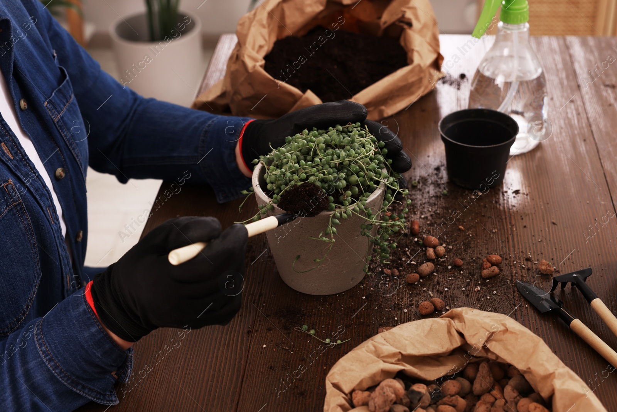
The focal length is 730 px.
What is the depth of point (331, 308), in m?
0.809
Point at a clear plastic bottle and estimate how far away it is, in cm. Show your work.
Location: (513, 84)
Edges: (499, 21), (528, 150)
Span in pixels = sqrt((528 - 499)^2 + (150 - 21)^2) = 132 px
Real span ≈ 18.3 cm
Distance from the camera = focal length * real span / span in pixels = 730 * 18.3 / 132 = 101.2 cm
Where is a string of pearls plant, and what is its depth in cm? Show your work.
Location: (339, 181)
Edges: (282, 146), (406, 223)
Span in pixels = sqrt((406 - 282)^2 + (223 - 146)^2) = 146 px
Real span ≈ 15.0 cm
Distance from the camera = focal length * real span / span in pixels = 730 * 15.0 / 146 = 75.0 cm
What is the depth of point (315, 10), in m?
1.129
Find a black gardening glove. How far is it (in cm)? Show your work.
Location: (317, 120)
Edges: (244, 129), (400, 139)
Span in pixels = sqrt((400 - 244)^2 + (139 - 129)^2) = 156 px
Real span ≈ 18.2 cm
Distance from the camera = focal length * real span / span in pixels = 730 * 18.2 / 156 = 85.2 cm
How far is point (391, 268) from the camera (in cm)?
84.9
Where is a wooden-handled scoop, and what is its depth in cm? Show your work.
Location: (288, 202)
Edges: (169, 261), (325, 192)
Span in pixels = sqrt((325 - 169)^2 + (261 - 192)^2) = 171 px
Real span ≈ 16.8 cm
Distance from the camera = focal length * real span / span in pixels = 730 * 16.8 / 171 = 71.7 cm
